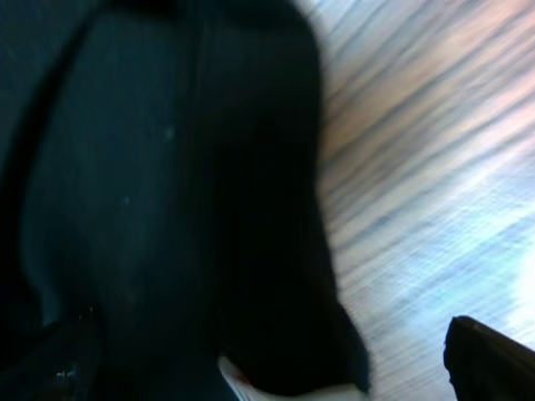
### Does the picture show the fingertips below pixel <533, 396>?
no

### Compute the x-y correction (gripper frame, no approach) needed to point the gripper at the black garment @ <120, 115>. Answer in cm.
6 to the left, 4 up

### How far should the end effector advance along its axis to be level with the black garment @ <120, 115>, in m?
0.06

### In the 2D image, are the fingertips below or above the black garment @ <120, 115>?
below

